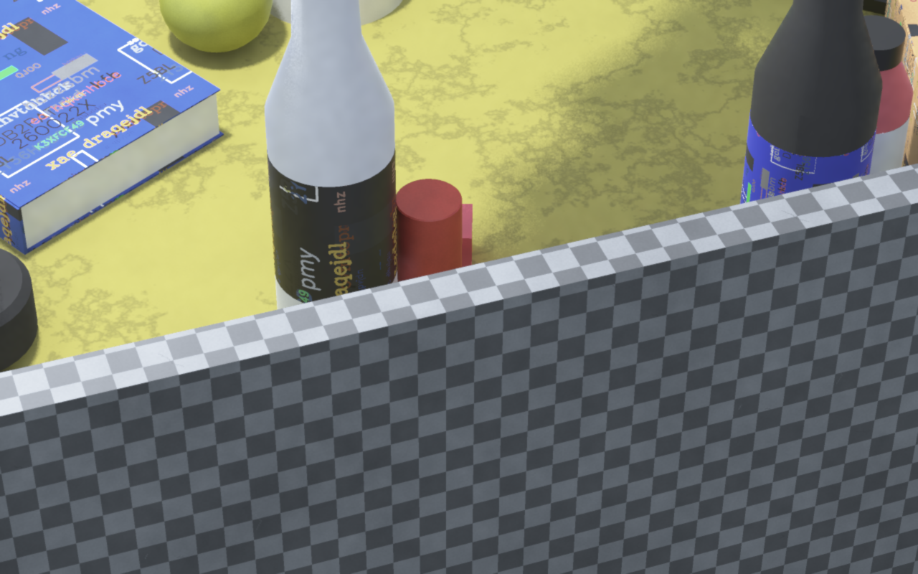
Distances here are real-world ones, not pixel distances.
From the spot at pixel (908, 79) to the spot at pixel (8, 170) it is forty-six centimetres.
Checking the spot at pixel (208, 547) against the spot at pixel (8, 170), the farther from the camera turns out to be the spot at pixel (8, 170).
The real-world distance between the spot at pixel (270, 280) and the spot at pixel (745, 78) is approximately thirty-one centimetres.
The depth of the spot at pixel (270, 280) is one hundred twenty-one centimetres.
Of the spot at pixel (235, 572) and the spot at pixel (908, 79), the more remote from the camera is the spot at pixel (908, 79).
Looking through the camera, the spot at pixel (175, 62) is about one hundred thirty centimetres away.
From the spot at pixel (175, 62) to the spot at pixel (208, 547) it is fifty-two centimetres.
